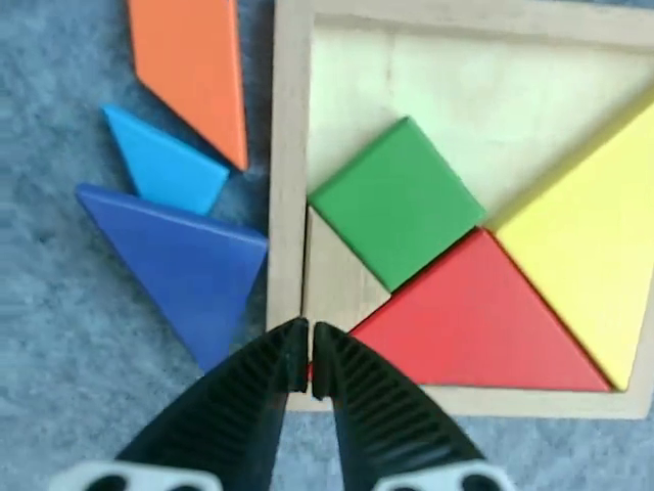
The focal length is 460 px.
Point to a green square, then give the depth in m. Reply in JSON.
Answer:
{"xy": [395, 199], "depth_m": 0.123}

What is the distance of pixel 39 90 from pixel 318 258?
85 mm

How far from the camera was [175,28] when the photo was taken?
0.11 m

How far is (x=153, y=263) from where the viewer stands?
11.6cm

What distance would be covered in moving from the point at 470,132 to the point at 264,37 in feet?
0.20

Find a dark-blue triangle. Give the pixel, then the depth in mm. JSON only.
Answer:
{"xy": [180, 260], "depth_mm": 118}

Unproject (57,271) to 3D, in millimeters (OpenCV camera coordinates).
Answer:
(-80, 7, 132)

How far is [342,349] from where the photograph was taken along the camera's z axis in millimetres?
111

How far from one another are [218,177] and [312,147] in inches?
1.04

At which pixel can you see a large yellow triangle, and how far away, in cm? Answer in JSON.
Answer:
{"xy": [584, 246], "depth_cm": 13.0}

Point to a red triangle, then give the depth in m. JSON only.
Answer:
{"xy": [479, 327], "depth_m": 0.134}

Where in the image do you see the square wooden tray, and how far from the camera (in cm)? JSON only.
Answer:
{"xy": [287, 154], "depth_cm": 12.1}

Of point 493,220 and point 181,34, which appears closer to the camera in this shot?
point 181,34

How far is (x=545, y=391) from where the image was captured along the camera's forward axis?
0.14 m

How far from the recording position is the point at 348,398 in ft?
0.32

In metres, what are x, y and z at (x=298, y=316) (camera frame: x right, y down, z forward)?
(-0.011, 0.020, 0.132)

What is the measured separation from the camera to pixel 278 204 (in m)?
0.12

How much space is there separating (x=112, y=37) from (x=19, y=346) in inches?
3.65

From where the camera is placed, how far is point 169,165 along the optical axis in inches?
4.69

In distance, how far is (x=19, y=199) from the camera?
126 mm
